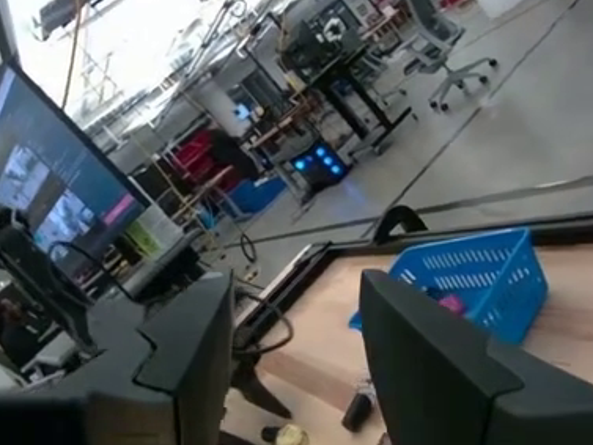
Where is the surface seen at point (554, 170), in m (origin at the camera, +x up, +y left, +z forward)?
(0.237, -1.151, 2.395)

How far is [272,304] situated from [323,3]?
413.1cm

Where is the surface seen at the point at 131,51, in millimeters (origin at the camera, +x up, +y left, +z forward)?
(1422, 1372, 4073)

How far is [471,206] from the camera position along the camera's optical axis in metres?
2.636

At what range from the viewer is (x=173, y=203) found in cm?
434.0

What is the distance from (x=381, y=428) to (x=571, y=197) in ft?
6.509

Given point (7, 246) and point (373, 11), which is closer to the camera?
point (7, 246)

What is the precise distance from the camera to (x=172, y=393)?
0.059 meters

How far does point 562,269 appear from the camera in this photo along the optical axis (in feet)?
1.500

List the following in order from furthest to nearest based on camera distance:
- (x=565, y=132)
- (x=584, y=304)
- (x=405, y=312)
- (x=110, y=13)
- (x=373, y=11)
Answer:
(x=373, y=11) → (x=110, y=13) → (x=565, y=132) → (x=584, y=304) → (x=405, y=312)

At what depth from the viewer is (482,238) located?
18.65 inches

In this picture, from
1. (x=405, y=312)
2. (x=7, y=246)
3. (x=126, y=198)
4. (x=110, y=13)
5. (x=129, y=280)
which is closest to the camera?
(x=405, y=312)

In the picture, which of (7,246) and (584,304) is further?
(7,246)

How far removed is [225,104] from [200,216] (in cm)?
100.5

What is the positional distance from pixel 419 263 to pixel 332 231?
288.5cm

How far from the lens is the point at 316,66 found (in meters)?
4.209

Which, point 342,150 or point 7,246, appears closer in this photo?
point 7,246

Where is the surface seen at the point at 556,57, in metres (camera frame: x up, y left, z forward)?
(1.137, -1.768, 3.618)

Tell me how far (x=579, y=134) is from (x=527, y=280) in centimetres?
243.5

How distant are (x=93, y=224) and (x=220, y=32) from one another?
11.689 feet

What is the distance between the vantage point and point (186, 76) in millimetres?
4288

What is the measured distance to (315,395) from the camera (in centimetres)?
55.8

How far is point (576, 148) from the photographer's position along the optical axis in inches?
96.18
